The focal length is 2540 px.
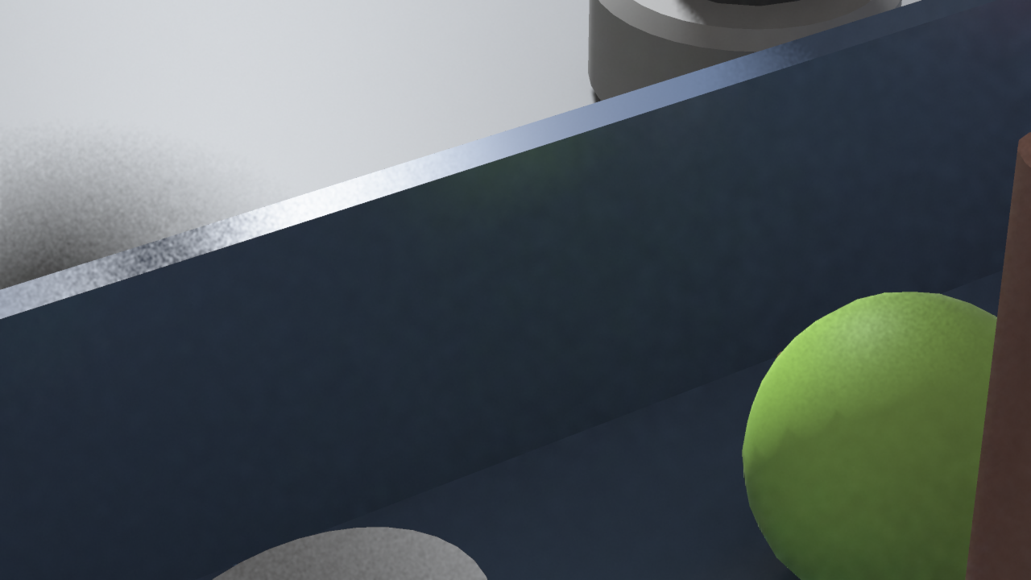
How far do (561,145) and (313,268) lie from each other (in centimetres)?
5.6

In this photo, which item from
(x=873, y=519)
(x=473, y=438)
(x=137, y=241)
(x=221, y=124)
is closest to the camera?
(x=873, y=519)

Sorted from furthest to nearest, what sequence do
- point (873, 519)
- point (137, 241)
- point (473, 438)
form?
1. point (137, 241)
2. point (473, 438)
3. point (873, 519)

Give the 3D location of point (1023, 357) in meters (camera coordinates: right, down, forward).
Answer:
(0.067, 0.009, 0.337)

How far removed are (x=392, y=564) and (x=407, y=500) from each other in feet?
0.374

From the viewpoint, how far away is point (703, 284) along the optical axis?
53.0 cm

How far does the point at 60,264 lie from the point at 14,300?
15.0cm

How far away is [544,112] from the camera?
65.1 centimetres

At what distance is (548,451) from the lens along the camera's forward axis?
52.5 cm

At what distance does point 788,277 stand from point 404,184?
107 millimetres

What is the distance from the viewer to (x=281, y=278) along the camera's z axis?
1.532 ft

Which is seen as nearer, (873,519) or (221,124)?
(873,519)

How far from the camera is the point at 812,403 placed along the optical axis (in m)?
0.453

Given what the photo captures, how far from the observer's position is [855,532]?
17.65 inches

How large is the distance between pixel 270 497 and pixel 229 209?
0.136 meters

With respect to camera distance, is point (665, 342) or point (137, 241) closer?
point (665, 342)

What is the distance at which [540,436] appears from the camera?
20.65 inches

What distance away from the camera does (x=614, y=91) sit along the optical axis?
640 millimetres

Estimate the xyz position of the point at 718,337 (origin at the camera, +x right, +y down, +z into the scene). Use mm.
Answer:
(43, 10, 540)

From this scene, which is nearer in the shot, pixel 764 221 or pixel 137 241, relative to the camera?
pixel 764 221

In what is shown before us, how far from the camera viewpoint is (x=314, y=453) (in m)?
0.492

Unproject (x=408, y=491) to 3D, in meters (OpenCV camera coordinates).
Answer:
(-0.021, 0.041, 0.511)

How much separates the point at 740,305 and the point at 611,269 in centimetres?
4.0
